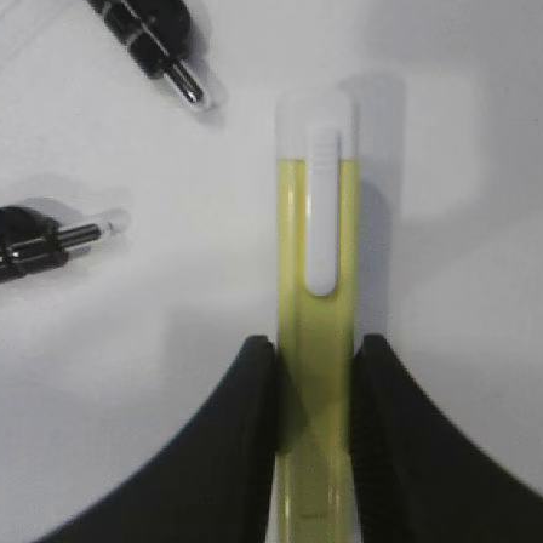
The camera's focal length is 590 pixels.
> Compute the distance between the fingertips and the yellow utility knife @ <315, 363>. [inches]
0.4 in.
